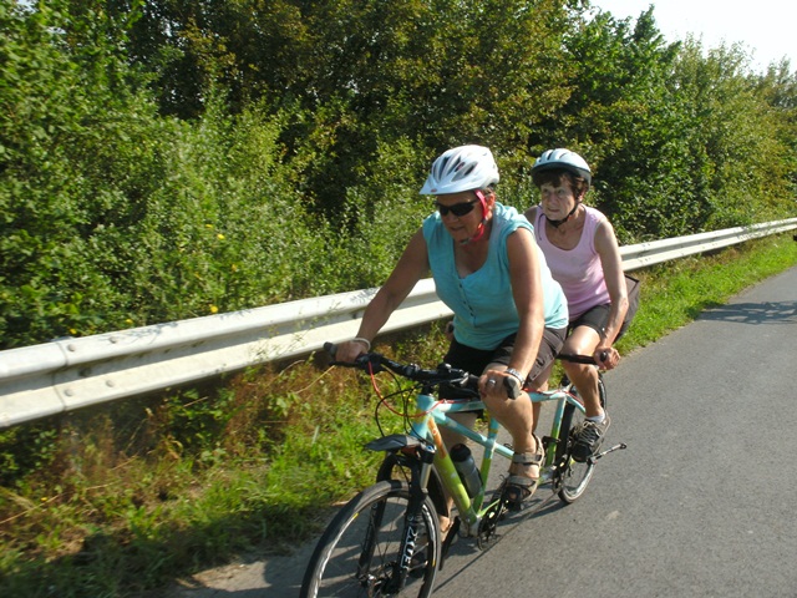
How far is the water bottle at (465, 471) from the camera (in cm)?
373.6
